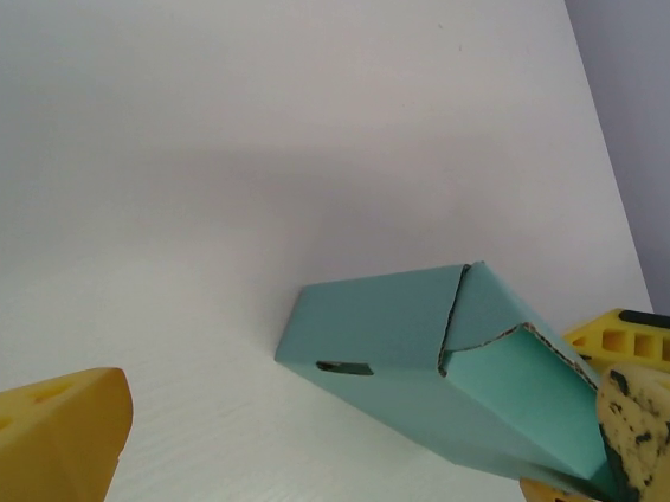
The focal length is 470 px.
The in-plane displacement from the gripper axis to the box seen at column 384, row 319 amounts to 7mm to the right and 42mm down.
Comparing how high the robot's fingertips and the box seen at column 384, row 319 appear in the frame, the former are lower.
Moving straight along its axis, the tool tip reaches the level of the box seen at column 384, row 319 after 75mm.
